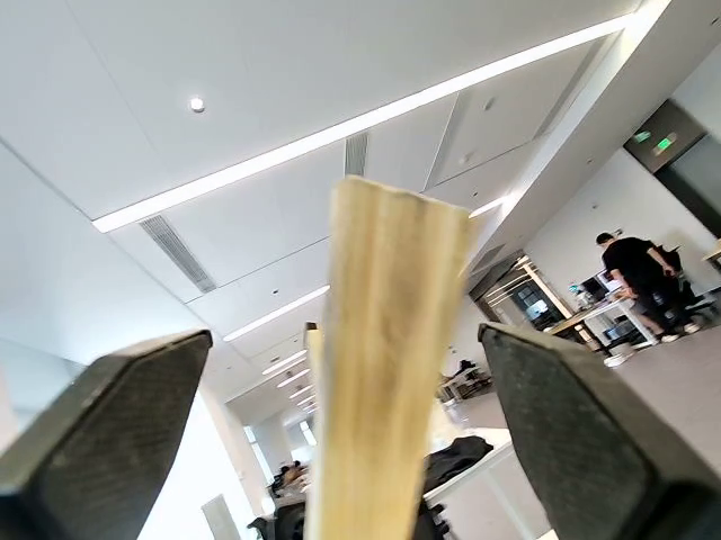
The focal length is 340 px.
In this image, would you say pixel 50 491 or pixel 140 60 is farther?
pixel 140 60

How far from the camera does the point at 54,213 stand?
1698mm

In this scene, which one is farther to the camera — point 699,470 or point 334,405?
point 334,405

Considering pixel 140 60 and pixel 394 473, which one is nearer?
pixel 394 473

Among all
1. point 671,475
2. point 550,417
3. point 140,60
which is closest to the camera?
point 671,475

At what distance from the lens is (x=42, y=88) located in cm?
124.4

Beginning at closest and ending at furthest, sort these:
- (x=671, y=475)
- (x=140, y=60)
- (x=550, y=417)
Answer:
(x=671, y=475) < (x=550, y=417) < (x=140, y=60)

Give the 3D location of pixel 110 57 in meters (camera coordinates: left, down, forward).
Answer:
(0.908, -0.908, 1.265)

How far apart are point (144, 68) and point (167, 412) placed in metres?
1.763

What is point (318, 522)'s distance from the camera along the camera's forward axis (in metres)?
0.095

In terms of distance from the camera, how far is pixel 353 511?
9.3cm

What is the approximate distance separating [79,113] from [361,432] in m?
1.881

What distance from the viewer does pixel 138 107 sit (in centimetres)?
145.6

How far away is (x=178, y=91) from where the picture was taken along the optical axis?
1472mm

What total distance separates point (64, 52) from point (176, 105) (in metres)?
0.408

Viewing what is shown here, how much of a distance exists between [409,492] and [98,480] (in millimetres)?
71

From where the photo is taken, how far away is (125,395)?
0.063 m

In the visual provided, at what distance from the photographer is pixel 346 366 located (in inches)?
3.22

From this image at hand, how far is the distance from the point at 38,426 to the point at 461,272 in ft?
0.279

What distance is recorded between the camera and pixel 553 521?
2.82 inches

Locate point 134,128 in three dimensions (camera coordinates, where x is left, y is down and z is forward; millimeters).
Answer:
(979, -766, 1524)

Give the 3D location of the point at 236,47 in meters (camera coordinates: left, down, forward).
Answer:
(0.492, -1.053, 1.423)

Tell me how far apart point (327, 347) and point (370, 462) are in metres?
0.033
